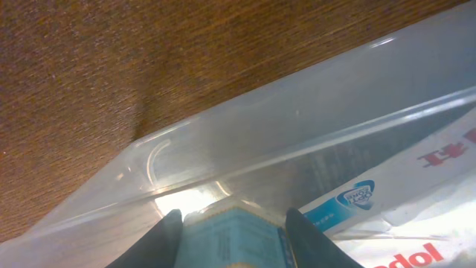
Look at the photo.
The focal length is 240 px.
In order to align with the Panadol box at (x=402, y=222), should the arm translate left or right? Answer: Right.
